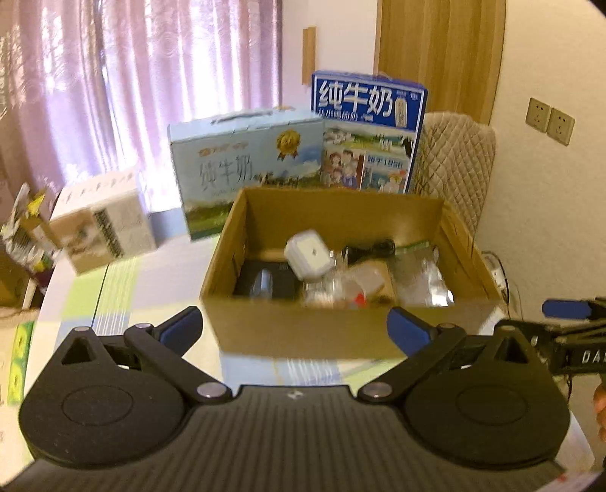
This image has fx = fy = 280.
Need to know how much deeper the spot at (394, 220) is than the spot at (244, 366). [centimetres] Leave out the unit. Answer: 11.2
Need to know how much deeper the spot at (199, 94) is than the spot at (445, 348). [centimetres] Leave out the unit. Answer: 110.5
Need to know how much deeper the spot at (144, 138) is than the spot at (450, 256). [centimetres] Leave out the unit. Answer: 80.8
